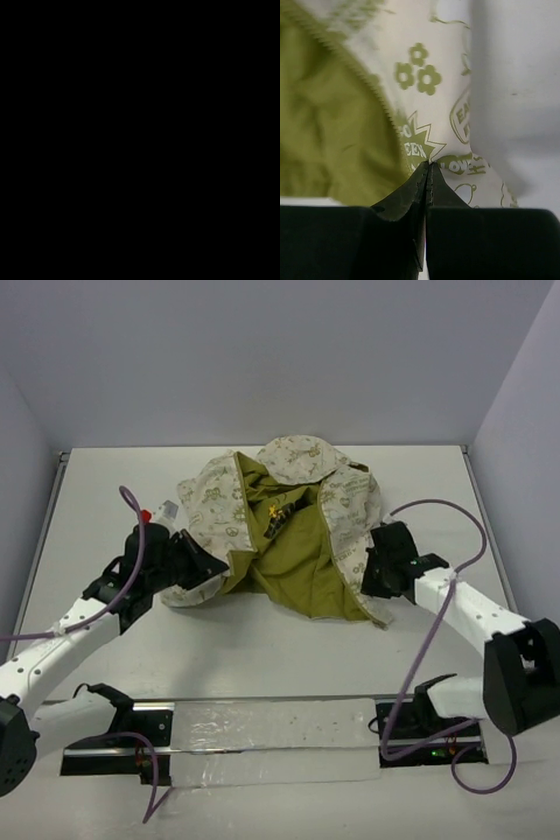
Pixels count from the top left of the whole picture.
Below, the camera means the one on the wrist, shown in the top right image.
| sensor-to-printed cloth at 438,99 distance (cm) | 14 |
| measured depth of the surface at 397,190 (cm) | 10 |
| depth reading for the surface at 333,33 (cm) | 16 |
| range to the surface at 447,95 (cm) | 14 |
